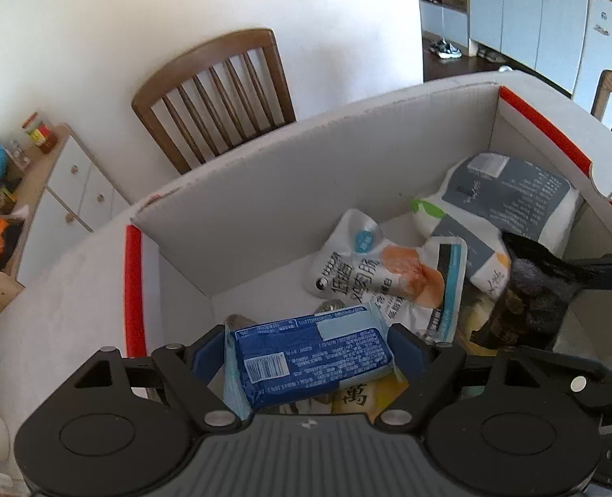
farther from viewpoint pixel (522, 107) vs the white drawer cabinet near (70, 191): the white drawer cabinet near (70, 191)
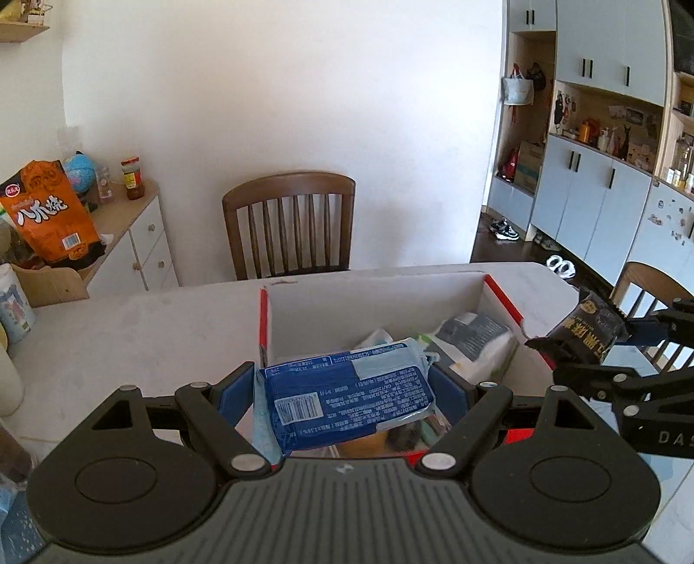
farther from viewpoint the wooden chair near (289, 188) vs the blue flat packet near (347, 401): the wooden chair
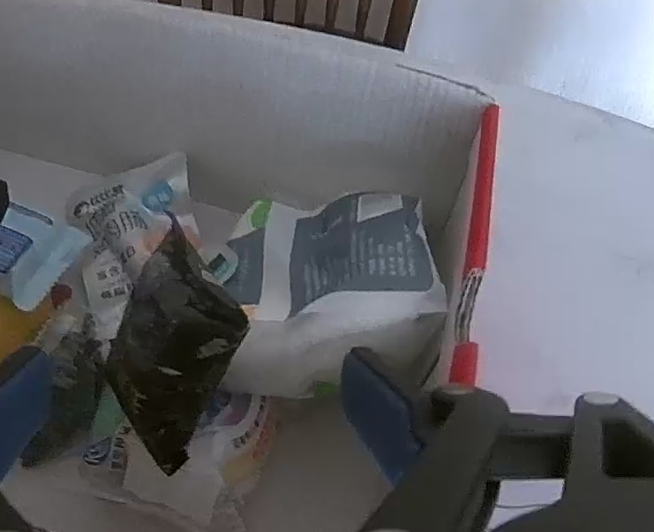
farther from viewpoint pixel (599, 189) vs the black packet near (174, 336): pixel (599, 189)
